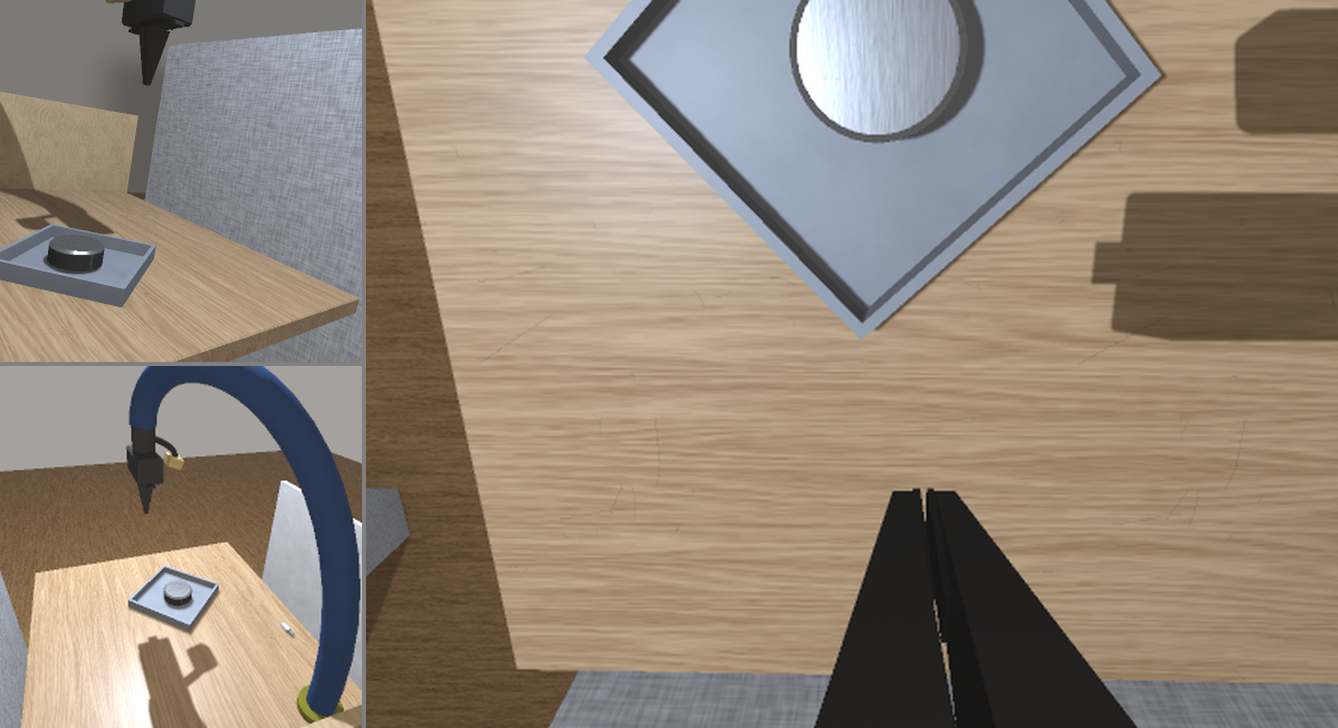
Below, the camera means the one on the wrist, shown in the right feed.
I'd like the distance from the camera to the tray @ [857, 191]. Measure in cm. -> 39.6 cm or so.
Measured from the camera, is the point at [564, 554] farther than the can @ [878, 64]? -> yes
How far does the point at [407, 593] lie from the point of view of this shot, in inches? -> It's 64.1 in away.
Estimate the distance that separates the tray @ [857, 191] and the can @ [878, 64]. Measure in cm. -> Just about 7.3 cm.
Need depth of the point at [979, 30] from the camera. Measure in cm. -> I'd say 36.7 cm.
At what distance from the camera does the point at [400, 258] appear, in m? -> Estimated at 1.357 m.
